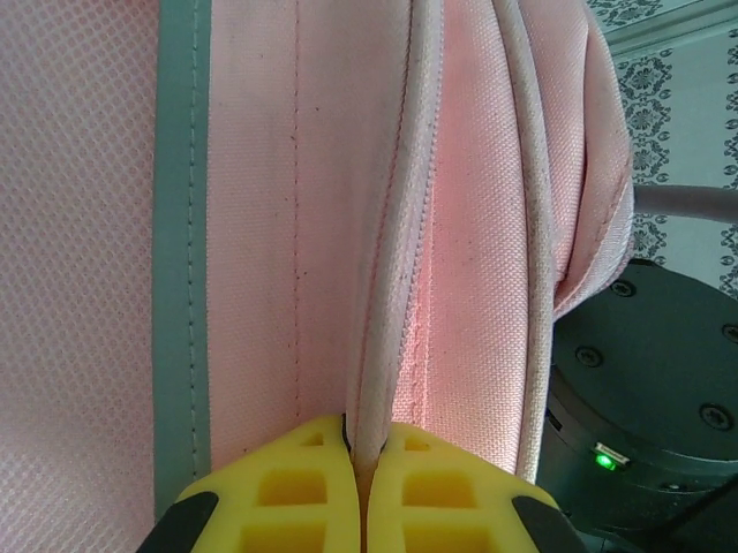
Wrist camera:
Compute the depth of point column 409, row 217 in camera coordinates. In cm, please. 7.7 centimetres.
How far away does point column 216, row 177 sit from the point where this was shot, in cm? 9.1 centimetres.
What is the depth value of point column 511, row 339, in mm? 97 millimetres.
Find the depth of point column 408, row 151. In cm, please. 7.6 centimetres.
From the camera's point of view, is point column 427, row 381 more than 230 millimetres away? No.
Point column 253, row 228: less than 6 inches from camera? Yes.
